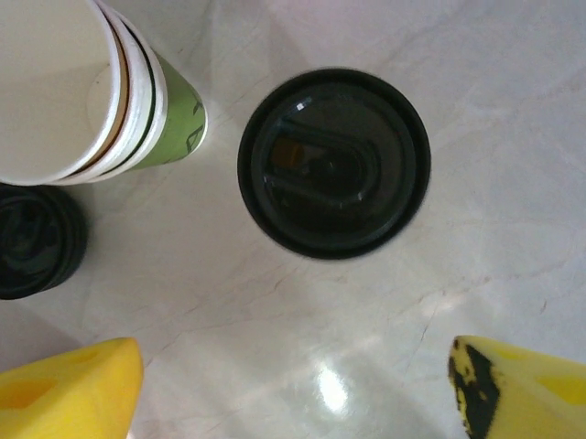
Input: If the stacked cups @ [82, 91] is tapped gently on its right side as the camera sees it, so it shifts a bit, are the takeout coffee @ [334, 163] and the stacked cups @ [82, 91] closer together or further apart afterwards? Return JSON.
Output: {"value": "further apart"}
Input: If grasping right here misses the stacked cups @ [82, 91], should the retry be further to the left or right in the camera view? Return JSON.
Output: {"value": "left"}
